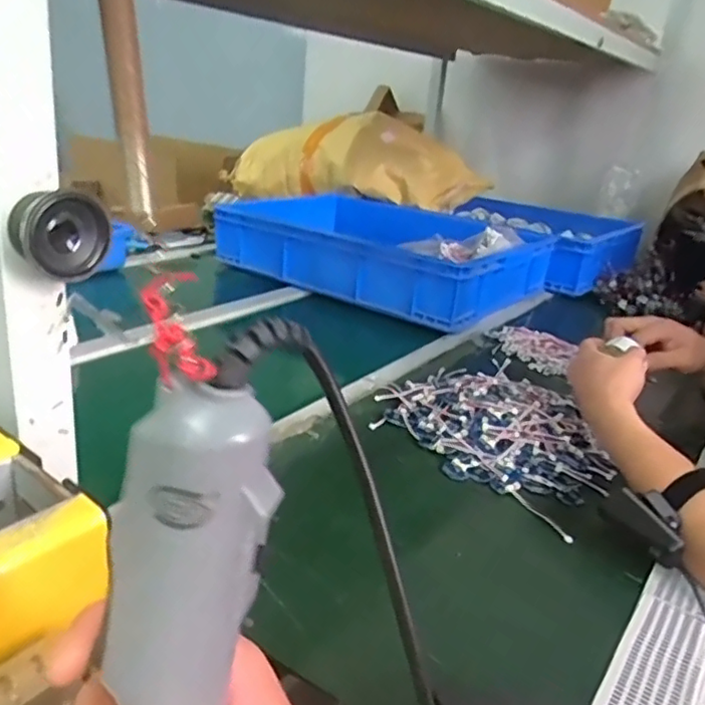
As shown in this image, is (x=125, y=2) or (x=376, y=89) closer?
(x=125, y=2)

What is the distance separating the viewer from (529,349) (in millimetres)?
993

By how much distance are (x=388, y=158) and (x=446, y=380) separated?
97.0cm

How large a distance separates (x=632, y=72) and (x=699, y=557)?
1607mm

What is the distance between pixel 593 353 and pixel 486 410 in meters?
0.133

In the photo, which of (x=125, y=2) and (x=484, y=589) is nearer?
(x=125, y=2)

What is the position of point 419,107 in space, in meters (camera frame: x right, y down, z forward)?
(0.254, -0.931, 2.379)

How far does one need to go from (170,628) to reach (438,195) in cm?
158.1

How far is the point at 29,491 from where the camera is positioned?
0.358 metres

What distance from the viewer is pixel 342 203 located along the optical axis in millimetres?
1544

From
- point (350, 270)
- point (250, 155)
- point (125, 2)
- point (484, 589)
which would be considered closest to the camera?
point (125, 2)

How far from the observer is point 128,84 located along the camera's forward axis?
0.148 metres

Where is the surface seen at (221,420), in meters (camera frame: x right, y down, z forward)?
(-0.036, 0.018, 0.170)

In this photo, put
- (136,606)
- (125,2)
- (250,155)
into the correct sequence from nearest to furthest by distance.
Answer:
(125,2) < (136,606) < (250,155)

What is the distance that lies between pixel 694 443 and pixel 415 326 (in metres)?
0.457

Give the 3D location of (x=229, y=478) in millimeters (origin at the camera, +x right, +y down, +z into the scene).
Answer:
(-33, 34, 170)

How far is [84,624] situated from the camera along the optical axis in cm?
20.5

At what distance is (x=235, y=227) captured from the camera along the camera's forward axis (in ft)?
4.137

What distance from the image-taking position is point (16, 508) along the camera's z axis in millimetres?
362

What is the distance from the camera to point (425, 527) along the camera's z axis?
2.096 feet

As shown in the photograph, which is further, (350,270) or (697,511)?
(350,270)

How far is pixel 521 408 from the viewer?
0.722 metres

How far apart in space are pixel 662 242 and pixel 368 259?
3.270ft
